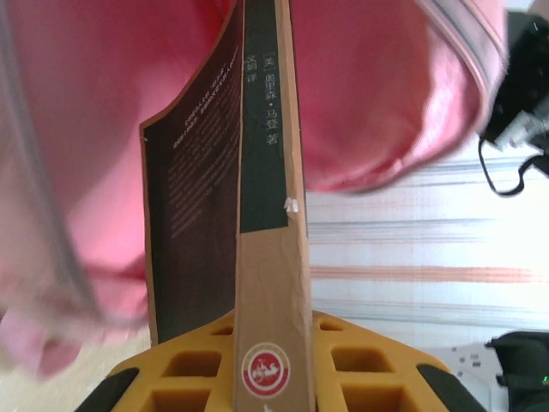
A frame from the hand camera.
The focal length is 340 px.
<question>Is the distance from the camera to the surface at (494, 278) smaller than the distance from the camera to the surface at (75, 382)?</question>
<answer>nope</answer>
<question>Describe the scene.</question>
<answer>A yellow gripper with black tips holds a book whose spine is dark green and tan. A pink fabric item, possibly a bag, is behind it on a pale striped surface. Some black objects and a dark cable are at the right side.</answer>
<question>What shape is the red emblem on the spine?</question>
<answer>The red emblem is round.</answer>
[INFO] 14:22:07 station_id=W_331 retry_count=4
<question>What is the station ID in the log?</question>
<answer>The station ID is W_331.</answer>
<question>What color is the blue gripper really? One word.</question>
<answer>Yellow</answer>
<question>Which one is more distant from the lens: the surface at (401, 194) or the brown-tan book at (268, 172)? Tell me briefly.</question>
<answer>The surface at (401, 194) is the more distant one.</answer>
